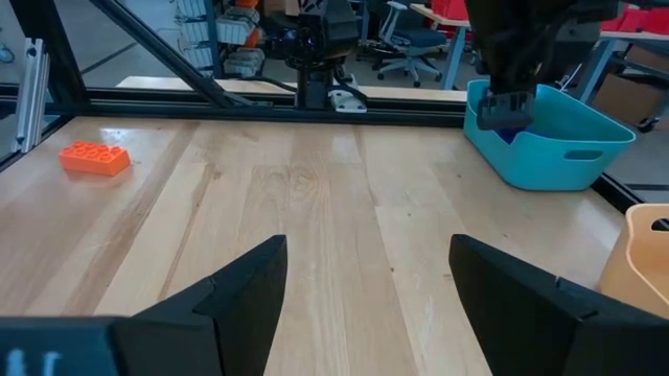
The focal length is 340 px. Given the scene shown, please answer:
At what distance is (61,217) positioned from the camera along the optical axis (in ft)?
1.050

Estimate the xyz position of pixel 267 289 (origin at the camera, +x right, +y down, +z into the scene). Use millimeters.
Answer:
(-17, 25, 83)

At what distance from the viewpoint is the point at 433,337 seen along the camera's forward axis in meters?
0.249

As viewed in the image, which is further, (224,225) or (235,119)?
(235,119)

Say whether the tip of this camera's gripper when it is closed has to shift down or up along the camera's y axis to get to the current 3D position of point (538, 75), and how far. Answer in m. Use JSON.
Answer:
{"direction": "up", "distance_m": 0.130}

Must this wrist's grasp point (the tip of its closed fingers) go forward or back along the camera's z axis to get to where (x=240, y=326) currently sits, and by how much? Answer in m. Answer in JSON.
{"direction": "back", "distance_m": 0.041}

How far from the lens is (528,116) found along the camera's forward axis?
351 mm

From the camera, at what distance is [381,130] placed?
526mm

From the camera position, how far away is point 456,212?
0.372 meters

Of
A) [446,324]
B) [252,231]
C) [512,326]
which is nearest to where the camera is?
[512,326]

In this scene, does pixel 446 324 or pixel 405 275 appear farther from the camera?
pixel 405 275

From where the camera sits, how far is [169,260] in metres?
0.289

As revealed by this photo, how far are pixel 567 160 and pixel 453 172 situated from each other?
125 millimetres

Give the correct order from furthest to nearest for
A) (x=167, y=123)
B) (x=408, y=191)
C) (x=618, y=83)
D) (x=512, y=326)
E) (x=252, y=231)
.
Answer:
(x=618, y=83) → (x=167, y=123) → (x=408, y=191) → (x=252, y=231) → (x=512, y=326)

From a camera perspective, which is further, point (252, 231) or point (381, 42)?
point (381, 42)

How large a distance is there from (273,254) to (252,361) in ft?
0.083

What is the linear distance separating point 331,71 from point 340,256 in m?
0.316

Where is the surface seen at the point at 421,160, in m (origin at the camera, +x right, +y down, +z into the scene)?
(0.115, -0.039, 0.457)

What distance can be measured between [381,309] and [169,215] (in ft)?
0.730

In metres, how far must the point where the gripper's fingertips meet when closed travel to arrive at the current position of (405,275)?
0.202

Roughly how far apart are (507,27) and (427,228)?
0.209m

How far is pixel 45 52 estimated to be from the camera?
436mm

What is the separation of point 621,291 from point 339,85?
430 millimetres

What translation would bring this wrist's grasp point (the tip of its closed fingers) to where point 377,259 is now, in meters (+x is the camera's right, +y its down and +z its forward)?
(0.027, 0.046, 0.199)

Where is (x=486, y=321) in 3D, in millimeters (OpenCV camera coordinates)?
(38, 33, 84)

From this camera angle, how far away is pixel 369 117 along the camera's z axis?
0.529 m

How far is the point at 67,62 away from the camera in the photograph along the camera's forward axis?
17.89 inches
